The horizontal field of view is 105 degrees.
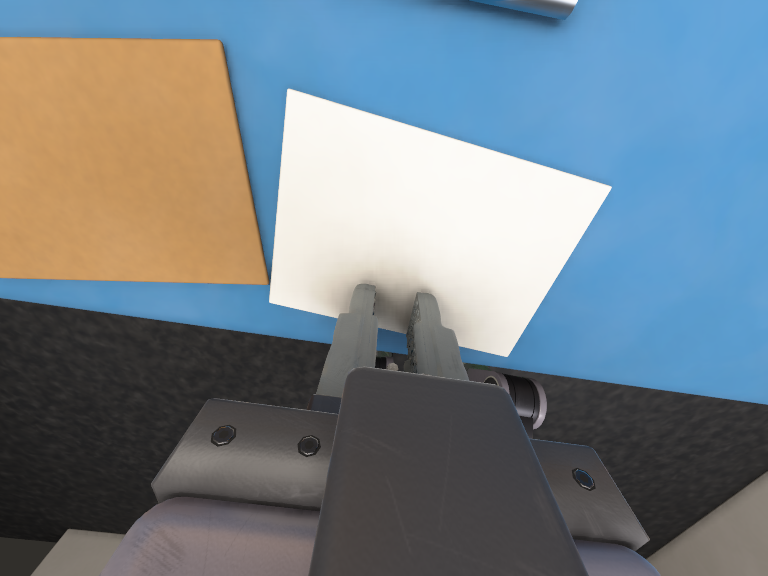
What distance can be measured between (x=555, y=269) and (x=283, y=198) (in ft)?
0.439

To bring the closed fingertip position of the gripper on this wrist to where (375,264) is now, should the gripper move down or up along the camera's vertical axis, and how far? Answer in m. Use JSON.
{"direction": "up", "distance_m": 0.024}

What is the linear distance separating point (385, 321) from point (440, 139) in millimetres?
93

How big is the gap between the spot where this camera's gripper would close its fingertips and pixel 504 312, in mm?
60

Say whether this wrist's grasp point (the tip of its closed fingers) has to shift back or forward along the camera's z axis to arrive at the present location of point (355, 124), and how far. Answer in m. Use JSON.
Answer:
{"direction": "back", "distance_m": 0.041}

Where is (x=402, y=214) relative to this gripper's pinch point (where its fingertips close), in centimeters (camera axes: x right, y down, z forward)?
(0.4, -4.6, -2.4)

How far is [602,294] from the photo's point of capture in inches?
6.04

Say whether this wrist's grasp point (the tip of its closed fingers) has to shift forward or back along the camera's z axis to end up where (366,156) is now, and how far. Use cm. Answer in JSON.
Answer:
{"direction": "back", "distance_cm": 3.5}

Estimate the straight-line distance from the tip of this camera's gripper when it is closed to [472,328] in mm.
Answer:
47

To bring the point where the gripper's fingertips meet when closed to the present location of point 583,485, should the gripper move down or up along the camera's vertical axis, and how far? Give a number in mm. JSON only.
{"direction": "down", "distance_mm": 31}

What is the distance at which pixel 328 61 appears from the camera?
0.359 ft

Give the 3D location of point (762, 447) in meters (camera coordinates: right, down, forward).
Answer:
(1.697, 0.715, 1.319)

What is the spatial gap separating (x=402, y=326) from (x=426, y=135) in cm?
9.5

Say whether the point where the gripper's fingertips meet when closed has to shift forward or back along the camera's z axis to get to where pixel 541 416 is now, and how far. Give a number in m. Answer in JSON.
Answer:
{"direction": "forward", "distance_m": 0.451}

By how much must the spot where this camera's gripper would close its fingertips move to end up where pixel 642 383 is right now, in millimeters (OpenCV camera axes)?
(158, 48, 26)

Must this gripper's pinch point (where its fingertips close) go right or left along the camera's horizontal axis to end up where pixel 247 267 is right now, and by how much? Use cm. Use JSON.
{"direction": "left", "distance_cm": 7.3}

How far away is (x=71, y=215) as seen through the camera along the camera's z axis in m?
0.137

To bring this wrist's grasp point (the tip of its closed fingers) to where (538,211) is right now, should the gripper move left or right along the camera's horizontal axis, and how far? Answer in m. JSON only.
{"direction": "right", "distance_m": 0.065}

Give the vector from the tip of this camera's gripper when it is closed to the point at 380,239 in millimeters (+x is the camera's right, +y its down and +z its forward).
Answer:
(-6, -35, -18)

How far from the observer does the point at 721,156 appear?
0.397ft
